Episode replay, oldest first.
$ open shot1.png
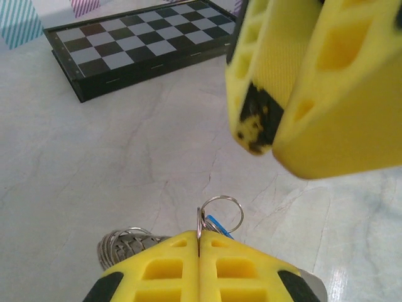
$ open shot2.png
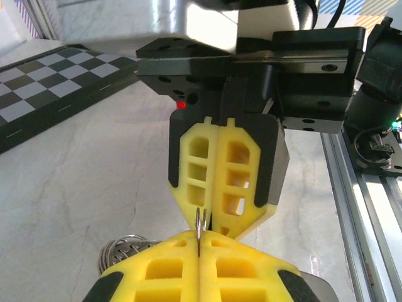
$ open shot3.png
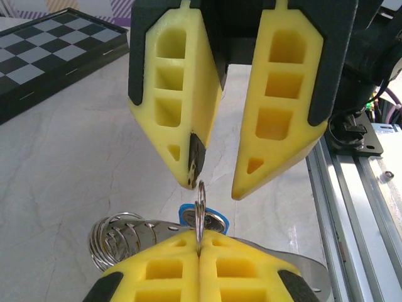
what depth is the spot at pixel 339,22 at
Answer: ~70 millimetres.
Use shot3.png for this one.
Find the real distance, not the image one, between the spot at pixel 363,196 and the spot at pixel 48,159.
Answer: ~397 millimetres.
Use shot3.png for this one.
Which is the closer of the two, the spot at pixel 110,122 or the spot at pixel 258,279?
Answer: The spot at pixel 258,279.
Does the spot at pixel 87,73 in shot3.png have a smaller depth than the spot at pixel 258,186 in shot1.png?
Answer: No.
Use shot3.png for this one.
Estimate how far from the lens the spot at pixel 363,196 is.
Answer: ~295 millimetres.
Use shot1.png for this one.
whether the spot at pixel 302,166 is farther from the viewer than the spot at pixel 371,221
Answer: No.
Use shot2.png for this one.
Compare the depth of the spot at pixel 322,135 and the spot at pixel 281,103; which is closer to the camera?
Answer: The spot at pixel 281,103.
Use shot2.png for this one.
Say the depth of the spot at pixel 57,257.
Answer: ~253 millimetres.
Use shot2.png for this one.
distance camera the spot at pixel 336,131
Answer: ~136 millimetres.
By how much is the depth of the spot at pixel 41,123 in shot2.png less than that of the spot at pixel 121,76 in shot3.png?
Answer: 58 millimetres.
